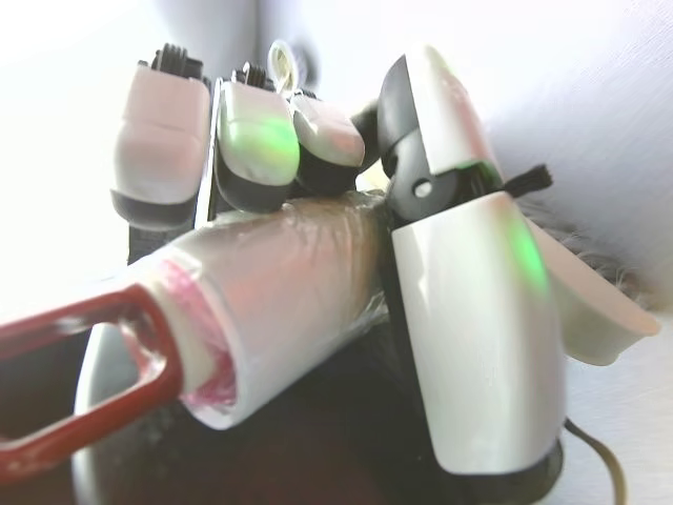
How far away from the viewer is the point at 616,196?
0.500ft

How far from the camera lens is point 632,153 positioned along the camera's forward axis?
141 millimetres

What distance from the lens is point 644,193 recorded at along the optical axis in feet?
0.470

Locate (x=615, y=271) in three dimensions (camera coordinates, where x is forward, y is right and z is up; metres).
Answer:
(0.162, 0.140, 0.000)

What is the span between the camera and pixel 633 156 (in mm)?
141

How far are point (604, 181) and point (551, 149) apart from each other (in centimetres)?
3.0

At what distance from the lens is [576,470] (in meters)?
0.239

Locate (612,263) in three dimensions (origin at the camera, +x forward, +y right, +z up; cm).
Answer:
(16.3, 13.9, 0.4)

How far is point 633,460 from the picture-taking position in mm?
201

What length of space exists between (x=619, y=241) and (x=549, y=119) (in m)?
0.070

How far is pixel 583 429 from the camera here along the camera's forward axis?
224 millimetres

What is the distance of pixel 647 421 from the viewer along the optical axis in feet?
0.606

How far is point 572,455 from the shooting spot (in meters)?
0.237

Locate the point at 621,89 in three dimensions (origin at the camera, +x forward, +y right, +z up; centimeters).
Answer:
(13.5, 12.1, 7.8)

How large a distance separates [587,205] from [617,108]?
4.6 cm
